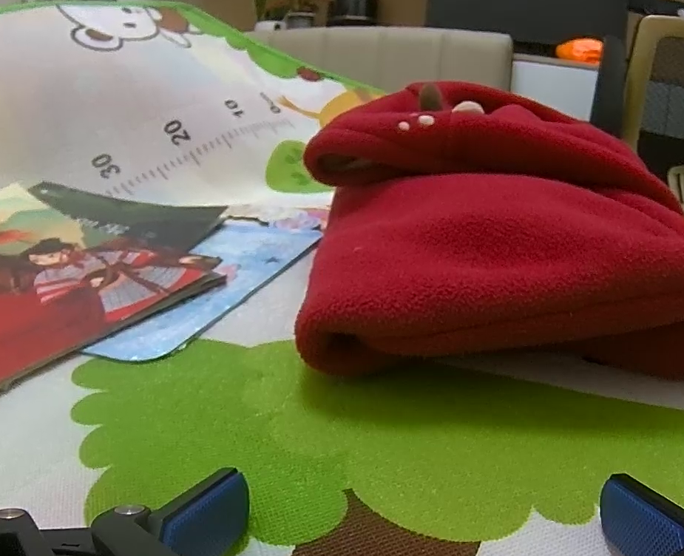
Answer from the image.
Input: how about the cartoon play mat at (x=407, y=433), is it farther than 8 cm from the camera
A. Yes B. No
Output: A
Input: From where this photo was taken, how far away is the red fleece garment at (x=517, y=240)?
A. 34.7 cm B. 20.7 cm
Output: B
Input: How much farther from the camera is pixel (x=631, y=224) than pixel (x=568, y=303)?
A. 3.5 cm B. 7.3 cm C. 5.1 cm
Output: A
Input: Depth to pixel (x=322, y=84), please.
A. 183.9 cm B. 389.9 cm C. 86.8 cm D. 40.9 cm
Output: C
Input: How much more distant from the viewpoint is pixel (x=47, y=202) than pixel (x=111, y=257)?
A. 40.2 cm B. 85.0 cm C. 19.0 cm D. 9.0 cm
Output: D
